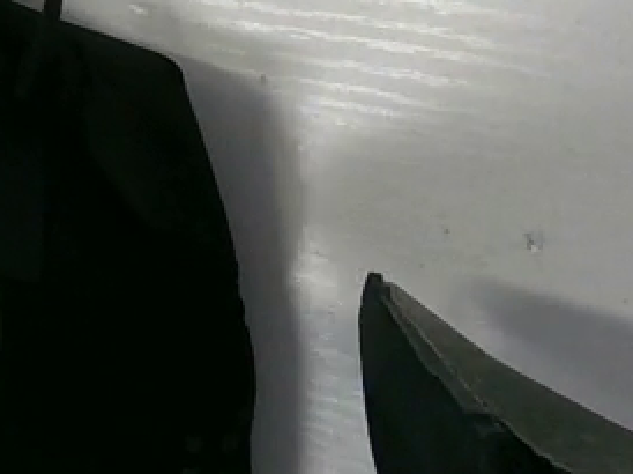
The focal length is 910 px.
1. How much further from the camera does the bra seen at (75,334) appear to be than point (613,447)? Round it.
10 centimetres
2. the camera and point (234,38) more than 30 centimetres apart? Reply YES or NO.
NO
3. What's the distance between the bra seen at (75,334) and point (386,248)? Round it.
7 centimetres
